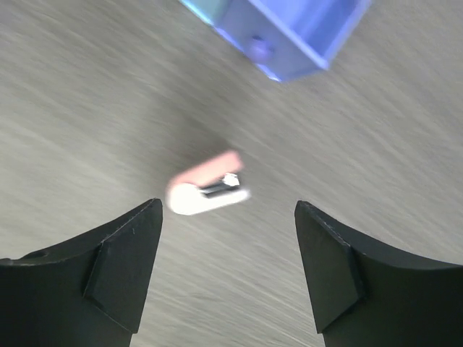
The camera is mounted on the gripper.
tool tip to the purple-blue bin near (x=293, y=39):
4.4 inches
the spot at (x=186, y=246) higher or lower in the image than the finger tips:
lower
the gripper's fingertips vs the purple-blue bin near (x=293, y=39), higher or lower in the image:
lower
